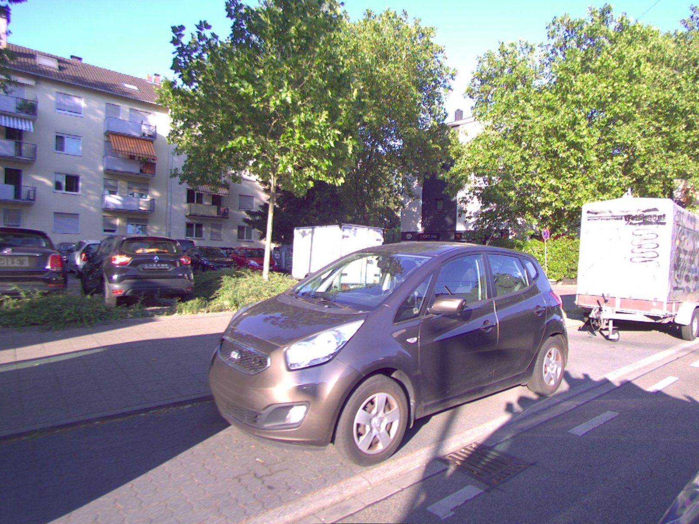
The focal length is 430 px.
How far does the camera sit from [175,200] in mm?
36911

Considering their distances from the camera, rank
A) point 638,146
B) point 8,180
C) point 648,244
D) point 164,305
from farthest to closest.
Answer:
point 8,180 > point 638,146 > point 164,305 > point 648,244

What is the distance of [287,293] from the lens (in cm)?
418

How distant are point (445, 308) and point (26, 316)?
6.15m

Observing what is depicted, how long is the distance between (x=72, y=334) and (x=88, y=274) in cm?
465

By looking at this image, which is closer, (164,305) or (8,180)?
(164,305)

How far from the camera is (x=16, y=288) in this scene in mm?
7342

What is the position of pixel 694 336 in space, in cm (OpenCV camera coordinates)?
(660, 136, 810)

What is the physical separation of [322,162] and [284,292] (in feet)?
18.5

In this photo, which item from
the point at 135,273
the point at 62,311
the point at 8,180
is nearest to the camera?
the point at 62,311

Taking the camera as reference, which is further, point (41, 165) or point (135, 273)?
point (41, 165)

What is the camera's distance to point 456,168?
79.6 feet

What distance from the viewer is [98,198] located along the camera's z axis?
33381 millimetres

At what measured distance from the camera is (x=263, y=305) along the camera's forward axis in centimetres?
388

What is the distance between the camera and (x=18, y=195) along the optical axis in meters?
32.3

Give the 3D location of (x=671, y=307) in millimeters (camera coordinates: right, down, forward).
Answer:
(5755, 787, 7569)

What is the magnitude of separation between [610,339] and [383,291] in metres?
6.32

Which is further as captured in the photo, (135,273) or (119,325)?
(135,273)

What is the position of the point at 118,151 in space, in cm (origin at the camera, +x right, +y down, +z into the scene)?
(-1674, -771, 3198)

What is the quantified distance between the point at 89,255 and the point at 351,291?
8972mm

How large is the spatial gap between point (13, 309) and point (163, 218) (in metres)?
31.6

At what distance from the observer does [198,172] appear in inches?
998

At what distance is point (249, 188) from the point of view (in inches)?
1615
